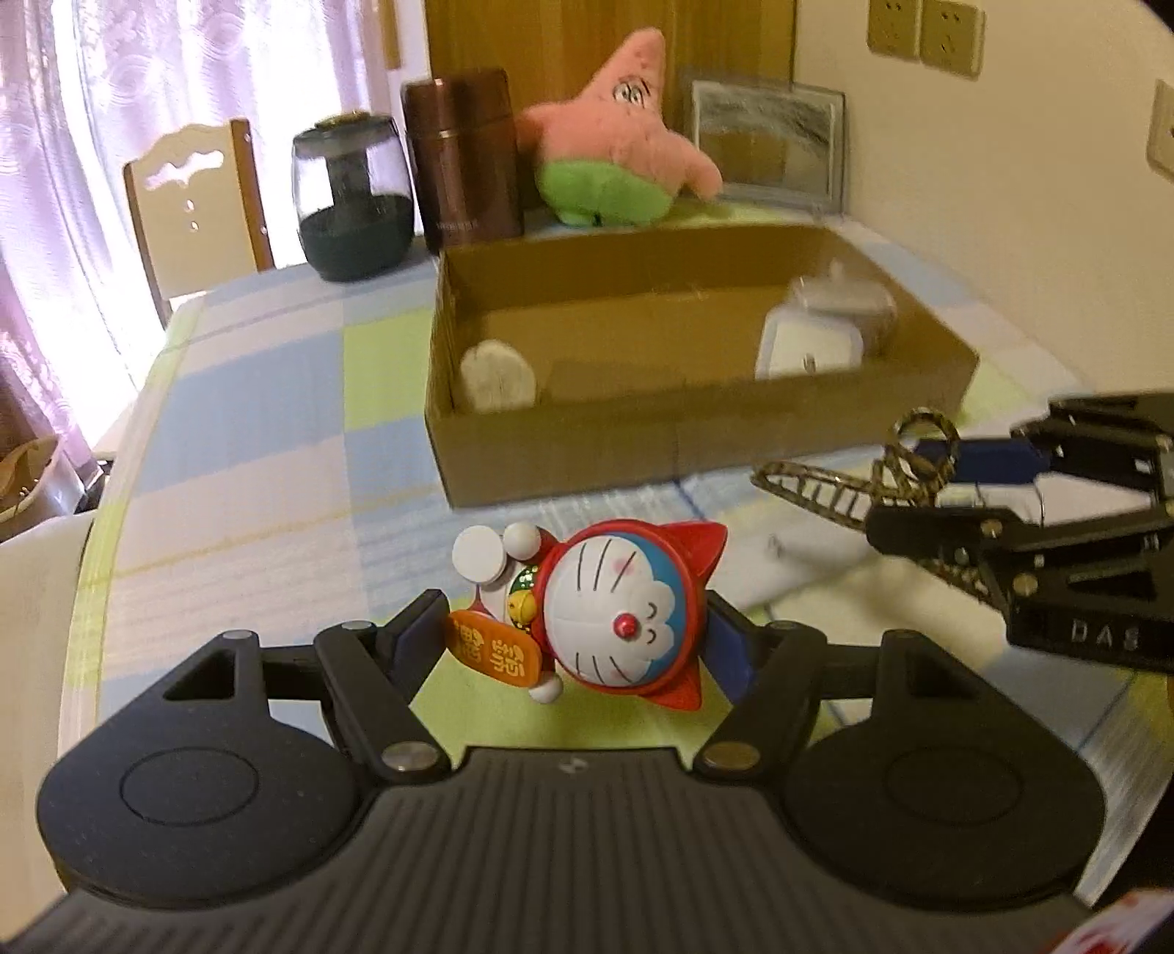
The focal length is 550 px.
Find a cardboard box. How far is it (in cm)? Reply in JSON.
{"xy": [637, 332], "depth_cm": 40.4}
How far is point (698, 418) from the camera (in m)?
0.27
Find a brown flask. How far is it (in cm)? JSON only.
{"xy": [458, 120], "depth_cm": 43.6}
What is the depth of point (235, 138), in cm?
79.2
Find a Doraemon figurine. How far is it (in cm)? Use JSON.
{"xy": [609, 604], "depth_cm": 11.8}
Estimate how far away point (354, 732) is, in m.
0.07
